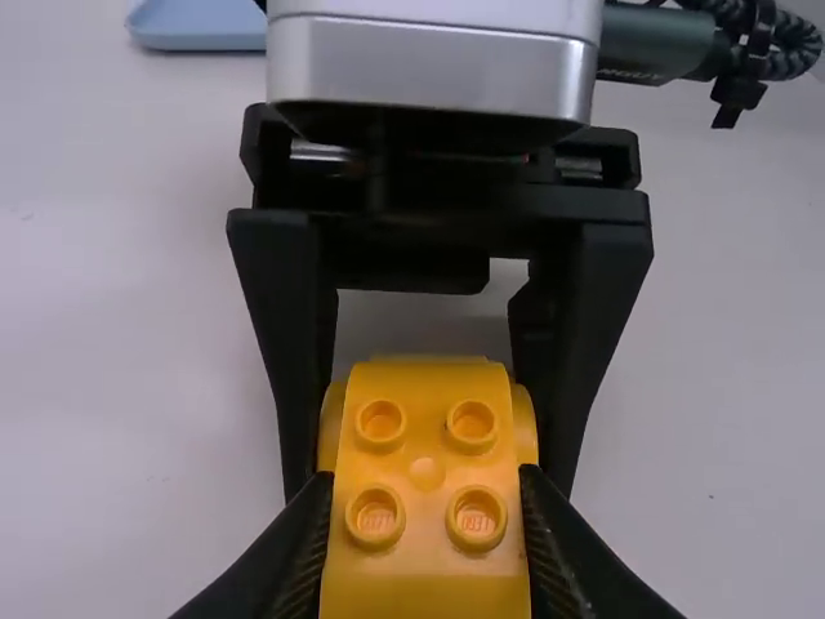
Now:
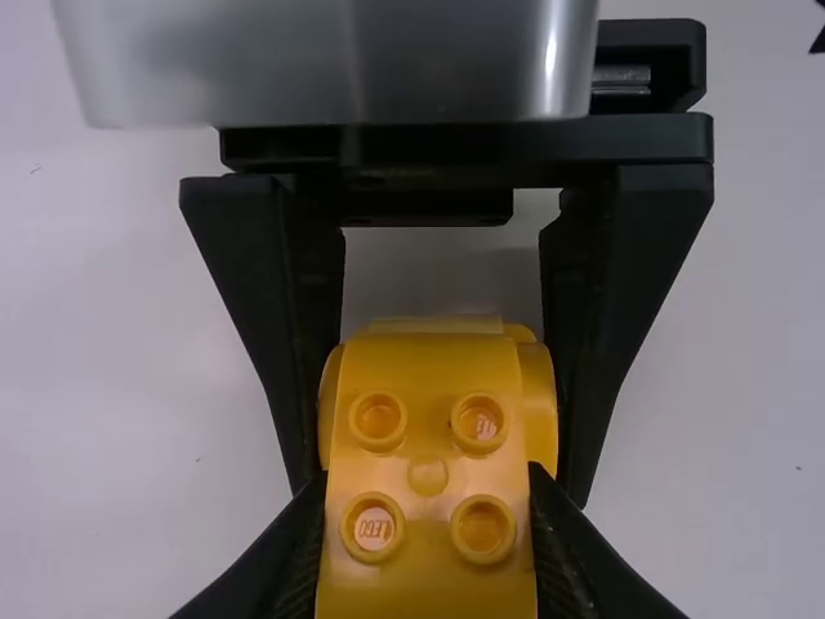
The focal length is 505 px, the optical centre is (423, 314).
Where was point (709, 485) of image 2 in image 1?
[650, 539]
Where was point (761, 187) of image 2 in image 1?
[675, 302]
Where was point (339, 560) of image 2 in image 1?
[343, 549]
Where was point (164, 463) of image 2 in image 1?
[156, 515]
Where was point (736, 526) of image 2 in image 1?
[675, 575]
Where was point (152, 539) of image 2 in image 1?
[138, 588]
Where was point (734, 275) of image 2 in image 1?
[659, 367]
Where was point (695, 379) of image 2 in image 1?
[633, 450]
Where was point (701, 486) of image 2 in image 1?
[643, 540]
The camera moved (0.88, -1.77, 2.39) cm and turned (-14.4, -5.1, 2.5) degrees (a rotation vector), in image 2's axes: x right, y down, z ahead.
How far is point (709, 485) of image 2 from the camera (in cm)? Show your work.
Same point in image 1: (650, 539)
Lens distortion: small
Corrected for the turn = (650, 539) rotated by (14.4, 5.1, -2.5) degrees = (694, 395)
Disparity in y = 395 - 485 = -90 px
Pixels from centre = 395 - 314 = 81 px
Depth = (focal length * move down - pixels from centre * move ahead) / disparity = (505 * (-1.77) - 81 * 2.39) / (-90) = (-893.85 - 193.59) / (-90) = -1087.44 / (-90) = 12.1 cm
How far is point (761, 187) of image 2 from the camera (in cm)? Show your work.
Same point in image 1: (675, 302)
Lens distortion: small
Corrected for the turn = (675, 302) rotated by (14.4, 5.1, -2.5) degrees = (743, 154)
Disparity in y = 154 - 187 = -33 px
Pixels from centre = 154 - 314 = -160 px
Depth = (focal length * move down - pixels from centre * move ahead) / disparity = (505 * (-1.77) - (-160) * 2.39) / (-33) = (-893.85 - (-382.4)) / (-33) = -511.45 / (-33) = 15.5 cm
